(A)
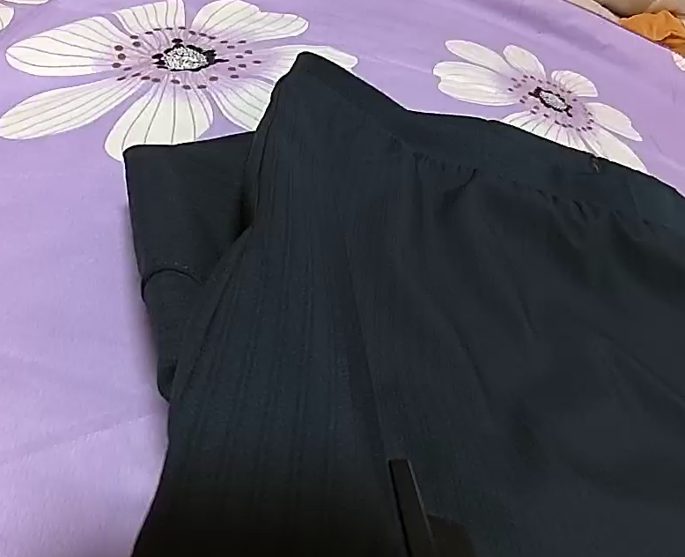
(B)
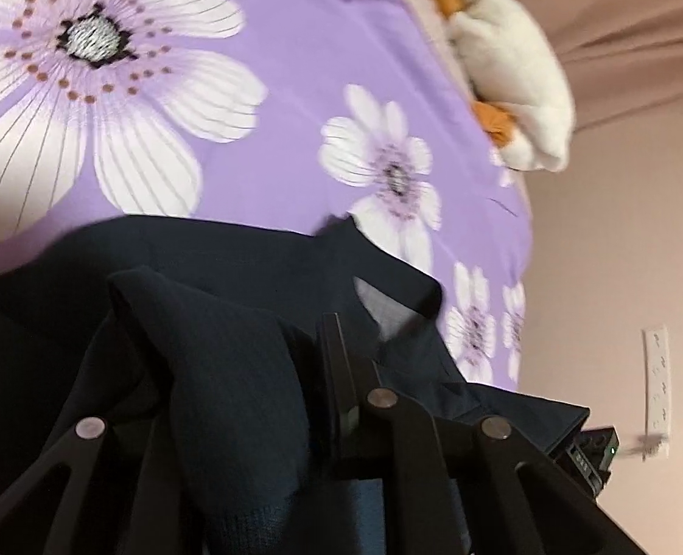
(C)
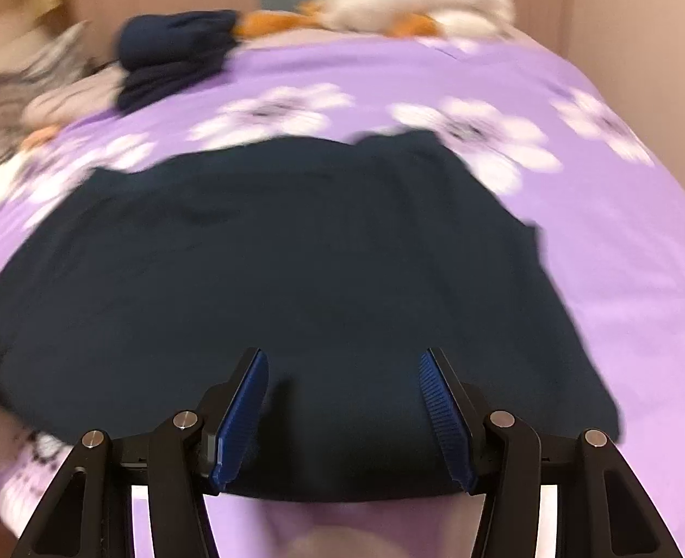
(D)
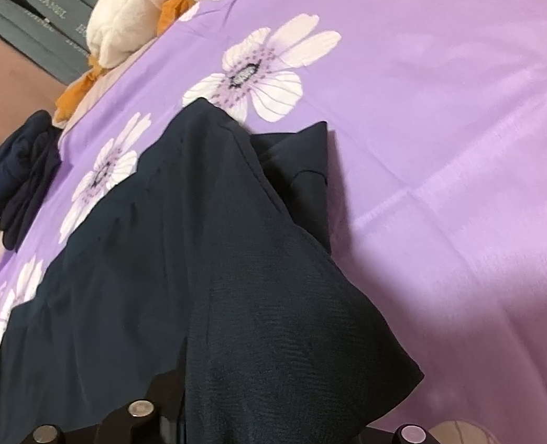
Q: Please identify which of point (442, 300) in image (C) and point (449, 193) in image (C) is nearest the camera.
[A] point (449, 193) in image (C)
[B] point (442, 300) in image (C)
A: B
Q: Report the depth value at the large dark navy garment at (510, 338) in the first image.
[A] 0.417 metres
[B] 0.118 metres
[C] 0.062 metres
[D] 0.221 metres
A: D
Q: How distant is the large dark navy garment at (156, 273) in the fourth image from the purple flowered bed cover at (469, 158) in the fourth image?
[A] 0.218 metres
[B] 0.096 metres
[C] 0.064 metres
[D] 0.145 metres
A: A
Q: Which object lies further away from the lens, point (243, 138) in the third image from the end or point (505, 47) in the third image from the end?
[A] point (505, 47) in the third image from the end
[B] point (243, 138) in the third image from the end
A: A
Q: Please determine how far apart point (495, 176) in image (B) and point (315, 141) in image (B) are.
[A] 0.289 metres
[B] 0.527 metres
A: B
